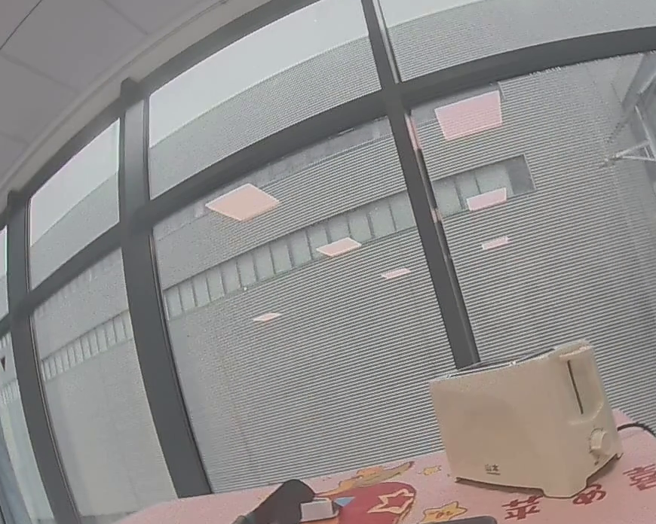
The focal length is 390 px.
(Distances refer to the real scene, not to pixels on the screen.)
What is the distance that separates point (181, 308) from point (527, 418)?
1.96m

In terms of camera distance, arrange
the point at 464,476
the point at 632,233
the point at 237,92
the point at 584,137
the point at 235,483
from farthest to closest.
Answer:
the point at 237,92
the point at 235,483
the point at 584,137
the point at 632,233
the point at 464,476

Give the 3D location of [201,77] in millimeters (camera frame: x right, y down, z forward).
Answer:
(-755, -1045, 2263)

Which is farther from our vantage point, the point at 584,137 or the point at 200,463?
the point at 200,463

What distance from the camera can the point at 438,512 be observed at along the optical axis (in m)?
0.40

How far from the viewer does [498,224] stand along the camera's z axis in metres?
1.40

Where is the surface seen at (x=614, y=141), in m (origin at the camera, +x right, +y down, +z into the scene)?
(1.051, -0.529, 1.238)

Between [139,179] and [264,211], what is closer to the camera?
[264,211]

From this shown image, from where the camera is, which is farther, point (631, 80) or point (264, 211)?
point (264, 211)

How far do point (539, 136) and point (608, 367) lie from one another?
0.95 metres

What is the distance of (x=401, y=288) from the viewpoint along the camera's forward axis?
1533 millimetres

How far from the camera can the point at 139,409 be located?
2.08 m

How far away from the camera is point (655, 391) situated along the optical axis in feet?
3.35

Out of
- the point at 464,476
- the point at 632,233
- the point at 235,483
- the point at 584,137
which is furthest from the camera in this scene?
the point at 235,483

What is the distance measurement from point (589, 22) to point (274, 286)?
1803 millimetres

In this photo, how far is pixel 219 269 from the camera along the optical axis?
197.4cm

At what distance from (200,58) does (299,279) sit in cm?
146.3

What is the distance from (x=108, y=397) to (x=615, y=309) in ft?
8.69

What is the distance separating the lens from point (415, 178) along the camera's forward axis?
147.9 cm

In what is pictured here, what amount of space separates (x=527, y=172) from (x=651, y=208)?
0.51m

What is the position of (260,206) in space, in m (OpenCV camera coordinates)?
(-0.315, -0.257, 1.913)

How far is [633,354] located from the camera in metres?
1.09

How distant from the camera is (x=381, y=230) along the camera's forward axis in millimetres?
1611
